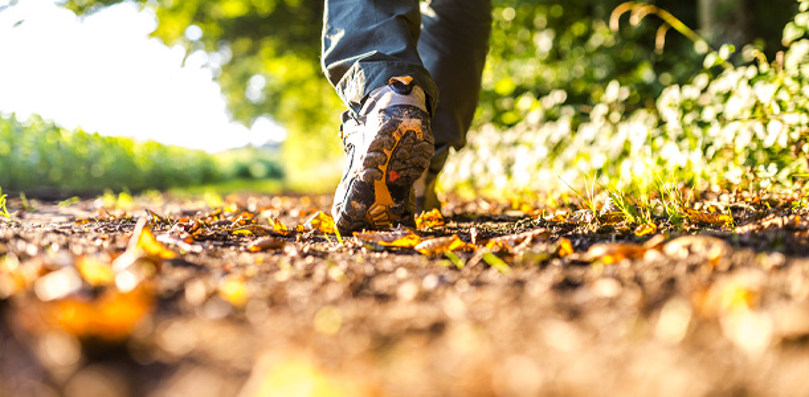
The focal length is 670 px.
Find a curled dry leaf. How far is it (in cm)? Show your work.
Location: (99, 314)
Opposite edges: (44, 319), (151, 308)
Span in the image = sqrt((151 - 44)**2 + (319 - 308)**2) = 108 px
True span ~ 8.1 cm
Depth = focal length * true span / span in the image = 670 * 8.1 / 108 = 50.2 cm
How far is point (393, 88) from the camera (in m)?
0.994
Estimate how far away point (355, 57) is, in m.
1.068
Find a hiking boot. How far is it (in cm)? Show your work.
Location: (383, 158)
Opposite edges: (360, 229), (407, 77)
Span in the image = sqrt((407 - 360)**2 + (229 - 77)**2) = 159 px
True span ~ 24.0 cm
Depth = focal length * true span / span in the image = 670 * 24.0 / 159 = 101.1 cm
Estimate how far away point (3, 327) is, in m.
0.529
